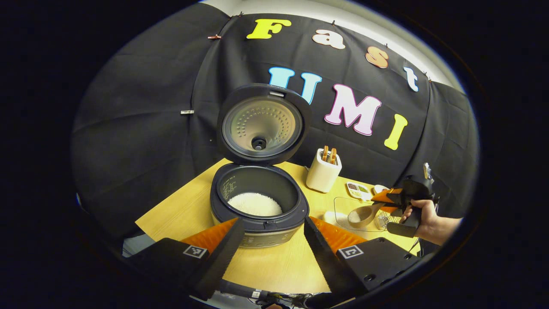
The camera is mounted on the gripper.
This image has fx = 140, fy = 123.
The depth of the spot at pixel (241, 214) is 0.23 m.
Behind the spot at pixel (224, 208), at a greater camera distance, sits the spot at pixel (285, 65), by 0.45 m.
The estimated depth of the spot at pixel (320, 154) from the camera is 0.65 m.
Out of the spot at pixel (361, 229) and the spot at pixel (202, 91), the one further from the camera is the spot at pixel (202, 91).
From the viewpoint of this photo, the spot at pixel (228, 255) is 0.08 m away.
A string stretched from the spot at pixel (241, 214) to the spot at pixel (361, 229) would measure 0.45 m.
